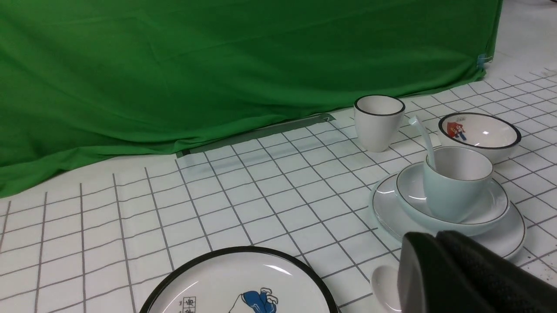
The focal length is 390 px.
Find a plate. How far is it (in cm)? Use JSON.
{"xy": [240, 279], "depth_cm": 42.4}
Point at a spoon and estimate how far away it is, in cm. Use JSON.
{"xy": [384, 275], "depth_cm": 40.6}
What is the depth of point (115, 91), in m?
0.61
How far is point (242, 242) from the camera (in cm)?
48.0
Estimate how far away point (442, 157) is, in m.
0.48
